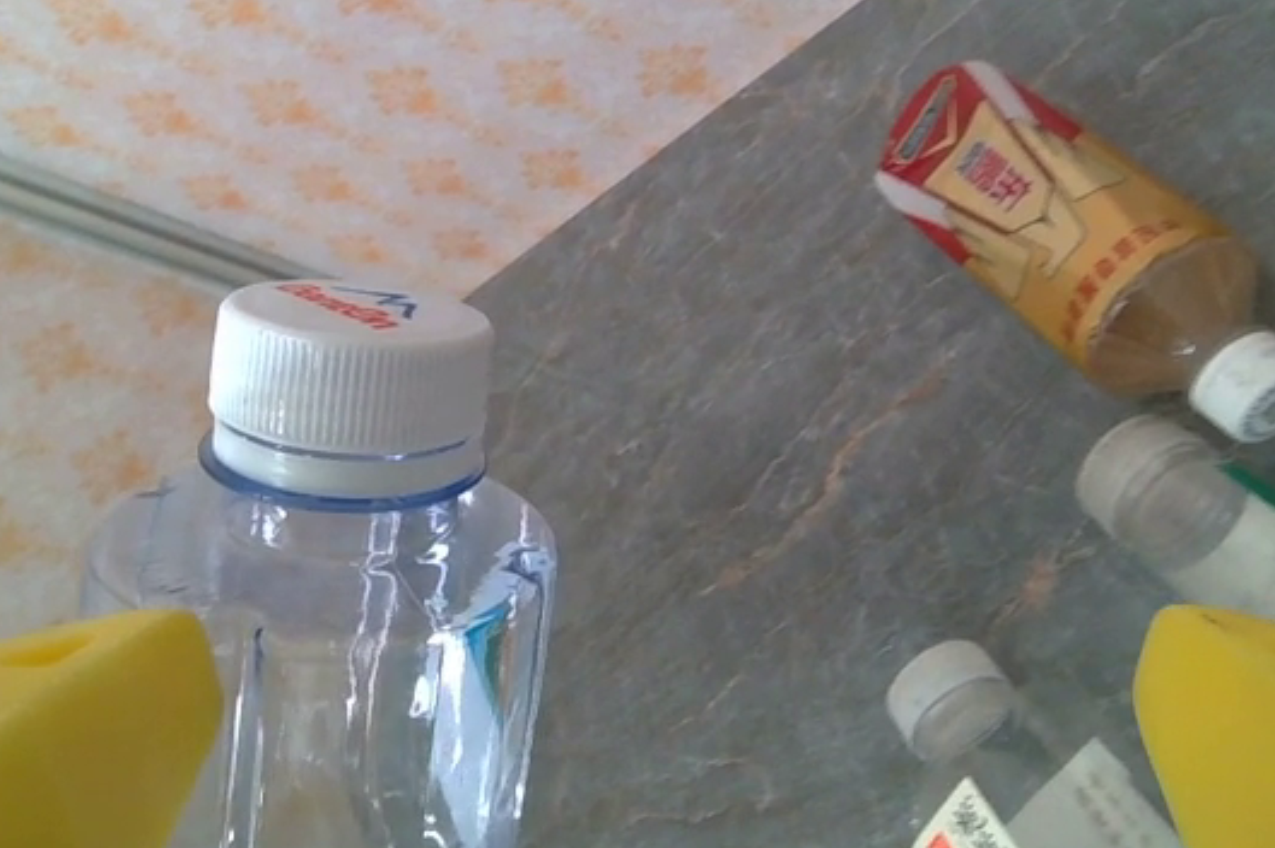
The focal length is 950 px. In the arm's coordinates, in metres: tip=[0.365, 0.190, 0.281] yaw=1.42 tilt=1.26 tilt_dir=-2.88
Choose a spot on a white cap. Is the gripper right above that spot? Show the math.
White cap: pixel (350, 355)
Spot straight below the gripper: right of the image
Gap right in the image: about -0.018 m
Gap up in the image: about 0.030 m
Image right, in the arm's axes = (cos(yaw), sin(yaw)) = (cos(1.42), sin(1.42)) = (0.150, 0.989)
Image up, in the arm's axes = (-sin(yaw), cos(yaw)) = (-0.989, 0.150)
Move = gap right * image right + gap up * image up = -0.018 * (0.150, 0.989) + 0.030 * (-0.989, 0.150) = (-0.032, -0.013) m
Goal = tip + move = (0.365, 0.190) + (-0.032, -0.013) = (0.333, 0.177) m
Length of the move = sqrt((-0.032)^2 + (-0.013)^2) = 0.035 m
Lined up (within 0.02 m)? 0.035 >= 0.02, so no
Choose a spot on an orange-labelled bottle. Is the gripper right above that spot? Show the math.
Orange-labelled bottle: pixel (1068, 234)
Spot straight below the gripper: right of the image
Gap right in the image: about -0.031 m
Gap up in the image: about 0.167 m
Image right, in the arm's axes = (cos(yaw), sin(yaw)) = (cos(1.42), sin(1.42)) = (0.150, 0.989)
Image up, in the arm's axes = (-sin(yaw), cos(yaw)) = (-0.989, 0.150)
Move = gap right * image right + gap up * image up = -0.031 * (0.150, 0.989) + 0.167 * (-0.989, 0.150) = (-0.170, -0.006) m
Goal = tip + move = (0.365, 0.190) + (-0.170, -0.006) = (0.195, 0.184) m
Length of the move = sqrt((-0.170)^2 + (-0.006)^2) = 0.170 m
Lined up (within 0.02 m)? 0.170 >= 0.02, so no
